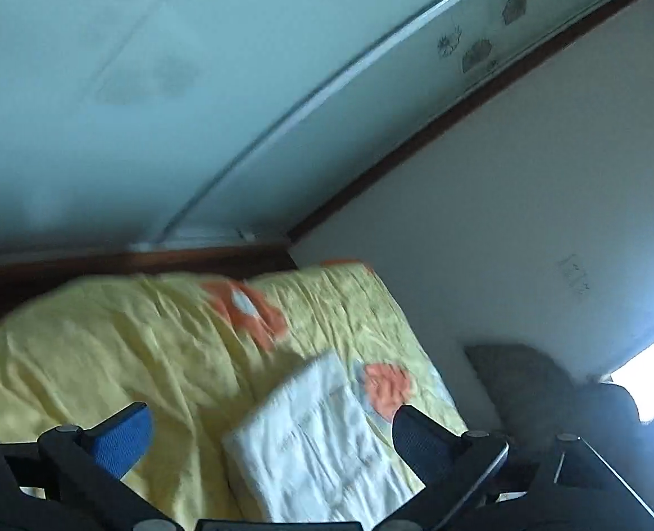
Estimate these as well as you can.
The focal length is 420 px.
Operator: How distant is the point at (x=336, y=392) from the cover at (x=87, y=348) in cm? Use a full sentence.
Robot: The distance from the cover at (x=87, y=348) to the point at (x=336, y=392) is 23.1 centimeters.
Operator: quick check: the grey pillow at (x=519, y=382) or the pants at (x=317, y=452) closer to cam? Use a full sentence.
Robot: Comparing the grey pillow at (x=519, y=382) with the pants at (x=317, y=452), the nearer to the camera is the pants.
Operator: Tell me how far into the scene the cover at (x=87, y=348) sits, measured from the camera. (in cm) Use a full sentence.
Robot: In camera coordinates, the cover at (x=87, y=348) has a depth of 21.3 centimeters.
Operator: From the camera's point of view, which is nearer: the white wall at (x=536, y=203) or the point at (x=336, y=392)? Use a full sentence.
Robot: For the white wall at (x=536, y=203) versus the point at (x=336, y=392), closer to the camera is the point at (x=336, y=392).
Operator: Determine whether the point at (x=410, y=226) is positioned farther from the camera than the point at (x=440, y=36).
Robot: Yep
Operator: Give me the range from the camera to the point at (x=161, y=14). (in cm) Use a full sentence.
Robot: By my estimate, the point at (x=161, y=14) is 39.8 centimeters from the camera.
